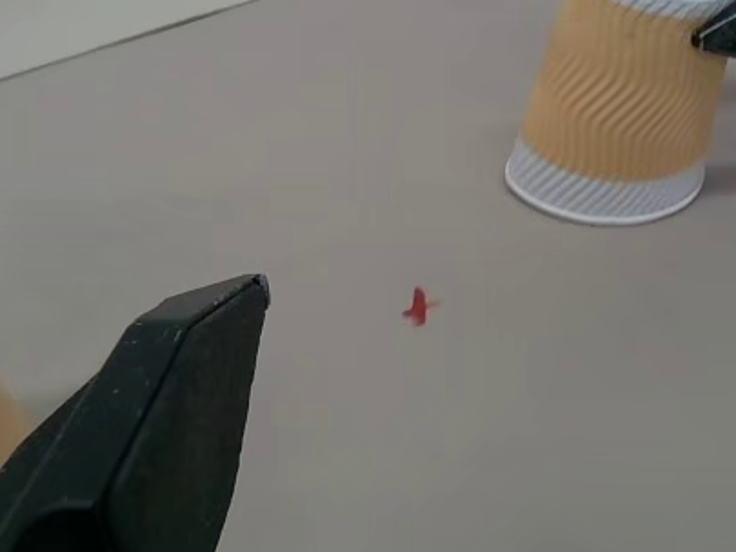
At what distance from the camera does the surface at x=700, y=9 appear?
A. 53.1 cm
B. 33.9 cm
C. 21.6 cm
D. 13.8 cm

C

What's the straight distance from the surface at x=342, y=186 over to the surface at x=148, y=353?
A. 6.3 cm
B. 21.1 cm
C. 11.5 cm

B

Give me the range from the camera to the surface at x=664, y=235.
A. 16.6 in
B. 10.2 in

B

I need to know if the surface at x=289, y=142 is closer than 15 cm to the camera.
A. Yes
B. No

B

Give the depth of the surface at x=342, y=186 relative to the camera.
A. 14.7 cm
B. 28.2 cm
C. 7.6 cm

B

